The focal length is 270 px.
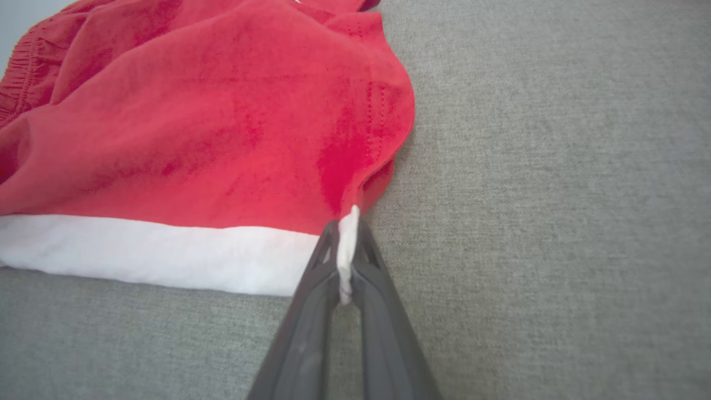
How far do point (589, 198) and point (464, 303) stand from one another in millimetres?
56

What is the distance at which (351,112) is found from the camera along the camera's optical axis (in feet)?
0.372

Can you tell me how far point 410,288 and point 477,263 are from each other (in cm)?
2.3

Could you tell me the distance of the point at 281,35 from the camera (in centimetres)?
11.8

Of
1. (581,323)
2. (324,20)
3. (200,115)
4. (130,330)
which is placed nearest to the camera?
(581,323)

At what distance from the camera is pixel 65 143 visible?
0.125m

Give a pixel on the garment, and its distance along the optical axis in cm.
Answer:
[211,123], 12.0 cm

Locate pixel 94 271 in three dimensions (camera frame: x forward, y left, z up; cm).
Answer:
(11.4, 11.3, -2.2)

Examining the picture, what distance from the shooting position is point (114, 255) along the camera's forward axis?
4.49 inches

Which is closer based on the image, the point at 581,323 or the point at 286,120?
the point at 581,323

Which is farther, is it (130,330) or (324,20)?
(324,20)

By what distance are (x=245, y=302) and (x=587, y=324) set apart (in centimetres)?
10.8

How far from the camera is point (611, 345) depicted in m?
0.071

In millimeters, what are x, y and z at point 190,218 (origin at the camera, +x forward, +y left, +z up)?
(116, 71, 1)

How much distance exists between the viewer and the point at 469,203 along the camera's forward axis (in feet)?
0.318

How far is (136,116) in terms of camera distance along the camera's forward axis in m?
0.127

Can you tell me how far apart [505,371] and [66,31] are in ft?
0.967

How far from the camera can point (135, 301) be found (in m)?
0.106
